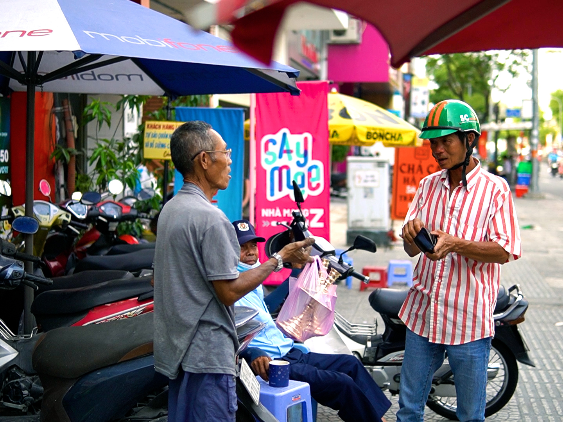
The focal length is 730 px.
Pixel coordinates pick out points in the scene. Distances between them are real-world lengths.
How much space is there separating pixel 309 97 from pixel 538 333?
3.55 m

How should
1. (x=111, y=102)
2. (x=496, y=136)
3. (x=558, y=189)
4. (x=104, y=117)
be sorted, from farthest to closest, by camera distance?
(x=496, y=136) > (x=558, y=189) > (x=111, y=102) > (x=104, y=117)

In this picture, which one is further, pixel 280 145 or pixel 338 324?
pixel 280 145

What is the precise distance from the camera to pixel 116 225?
6.06 metres

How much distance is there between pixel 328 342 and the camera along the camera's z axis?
15.0ft

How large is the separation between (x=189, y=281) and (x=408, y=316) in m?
1.25

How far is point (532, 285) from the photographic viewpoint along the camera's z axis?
10208 mm

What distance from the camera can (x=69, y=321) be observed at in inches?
164

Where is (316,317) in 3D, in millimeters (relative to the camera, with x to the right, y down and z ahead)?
(201, 616, 4205)

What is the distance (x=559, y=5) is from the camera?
1888 millimetres

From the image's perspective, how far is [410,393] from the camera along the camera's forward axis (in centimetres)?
350

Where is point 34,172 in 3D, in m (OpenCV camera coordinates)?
(-2.52, -0.39, 7.43)

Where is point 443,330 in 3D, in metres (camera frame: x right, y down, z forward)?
(0.74, 0.55, 3.34)

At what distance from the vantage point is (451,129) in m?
3.30

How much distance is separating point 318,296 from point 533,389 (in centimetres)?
243

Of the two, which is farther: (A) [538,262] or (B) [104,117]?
(A) [538,262]

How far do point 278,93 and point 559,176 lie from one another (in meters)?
52.2

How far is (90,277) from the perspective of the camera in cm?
450

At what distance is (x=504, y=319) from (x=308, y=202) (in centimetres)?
414

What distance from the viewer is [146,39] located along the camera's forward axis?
13.2 feet

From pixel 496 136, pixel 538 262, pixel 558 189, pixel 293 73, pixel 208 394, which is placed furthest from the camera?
pixel 496 136

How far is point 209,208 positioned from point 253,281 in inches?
12.9

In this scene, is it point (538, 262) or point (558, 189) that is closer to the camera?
point (538, 262)
